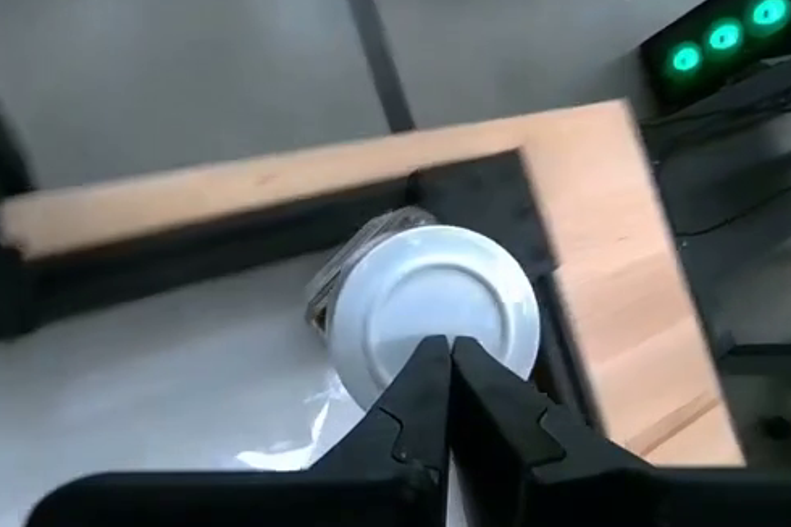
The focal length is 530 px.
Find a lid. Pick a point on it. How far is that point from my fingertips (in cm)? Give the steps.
Where the fingertips would meet: at (450, 360), depth ≈ 10.9 cm
Lid: at (436, 283), depth ≈ 11.2 cm
Forward = object depth - fingertip depth = 11.2 - 10.9 = 0.3 cm
Right of the fingertips ≈ -0.3 cm
Down from the fingertips ≈ -1.6 cm
Straight-line distance = √(forward² + right² + down²) = √(0.3² + (-0.3)² + (-1.6)²) = 1.7 cm
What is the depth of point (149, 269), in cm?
17.1
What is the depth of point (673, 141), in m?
1.218
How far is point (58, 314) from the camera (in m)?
0.166
